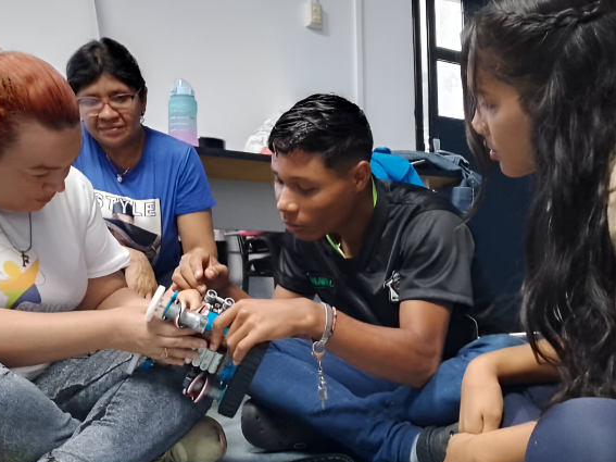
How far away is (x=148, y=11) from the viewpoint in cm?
270

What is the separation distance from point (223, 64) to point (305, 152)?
64.3 inches

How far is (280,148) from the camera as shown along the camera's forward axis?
140cm

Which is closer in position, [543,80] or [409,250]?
[543,80]

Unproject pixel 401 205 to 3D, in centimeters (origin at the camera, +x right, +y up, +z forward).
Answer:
(18, 5, 134)

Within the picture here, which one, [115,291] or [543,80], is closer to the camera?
[543,80]

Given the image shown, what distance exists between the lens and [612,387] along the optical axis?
0.65 meters

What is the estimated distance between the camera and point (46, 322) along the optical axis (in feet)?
3.26

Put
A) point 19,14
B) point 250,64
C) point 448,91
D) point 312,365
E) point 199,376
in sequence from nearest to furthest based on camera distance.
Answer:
point 199,376
point 312,365
point 19,14
point 250,64
point 448,91

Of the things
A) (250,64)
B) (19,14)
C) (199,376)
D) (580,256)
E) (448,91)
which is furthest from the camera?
(448,91)

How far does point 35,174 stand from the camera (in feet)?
3.38

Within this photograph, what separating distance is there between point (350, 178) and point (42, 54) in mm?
1568

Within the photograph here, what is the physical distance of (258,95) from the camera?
2946 mm

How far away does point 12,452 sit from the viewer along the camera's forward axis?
3.30 ft

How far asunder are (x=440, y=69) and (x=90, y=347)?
2903mm

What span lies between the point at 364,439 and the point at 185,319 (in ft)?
1.43

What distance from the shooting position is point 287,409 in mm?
1301

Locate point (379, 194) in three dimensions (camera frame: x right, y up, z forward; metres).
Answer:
(0.14, 0.07, 1.38)

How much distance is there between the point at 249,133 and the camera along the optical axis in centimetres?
291

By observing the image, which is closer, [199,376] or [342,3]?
[199,376]

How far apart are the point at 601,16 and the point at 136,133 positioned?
4.13 ft

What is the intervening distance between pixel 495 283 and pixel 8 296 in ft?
2.96

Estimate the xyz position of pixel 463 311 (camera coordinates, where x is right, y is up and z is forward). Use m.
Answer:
(0.30, -0.15, 1.32)
